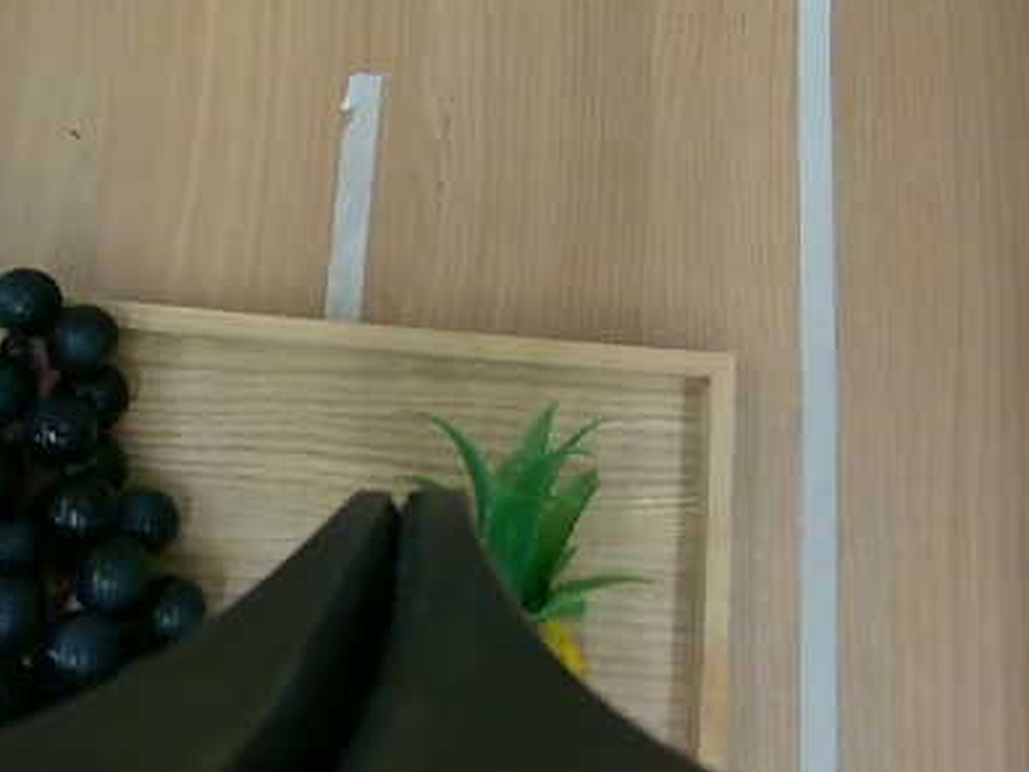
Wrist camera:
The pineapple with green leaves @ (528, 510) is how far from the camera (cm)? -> 28.3 centimeters
